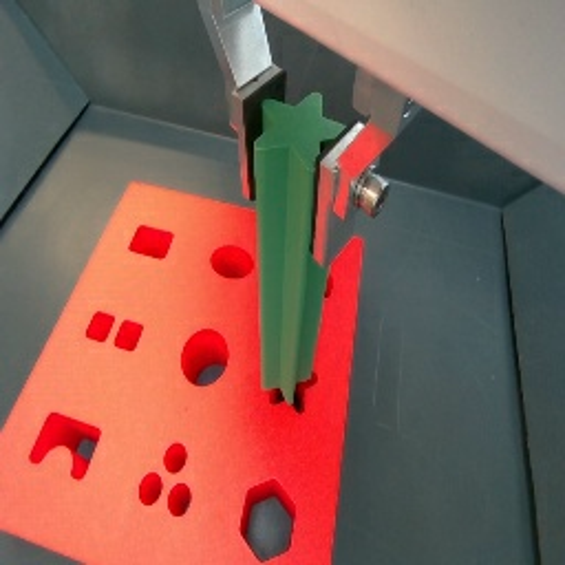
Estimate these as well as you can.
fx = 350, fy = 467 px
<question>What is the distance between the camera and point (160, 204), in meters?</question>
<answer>The camera is 0.320 m from point (160, 204).</answer>
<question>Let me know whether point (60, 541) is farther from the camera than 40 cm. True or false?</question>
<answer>false</answer>
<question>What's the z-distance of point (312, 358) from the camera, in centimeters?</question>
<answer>That's 20.0 cm.</answer>
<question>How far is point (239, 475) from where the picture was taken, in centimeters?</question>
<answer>Close to 22.2 cm.</answer>
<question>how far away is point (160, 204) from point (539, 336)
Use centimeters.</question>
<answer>I get 35.0 cm.</answer>
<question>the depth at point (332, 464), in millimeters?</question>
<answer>The camera is 226 mm from point (332, 464).</answer>
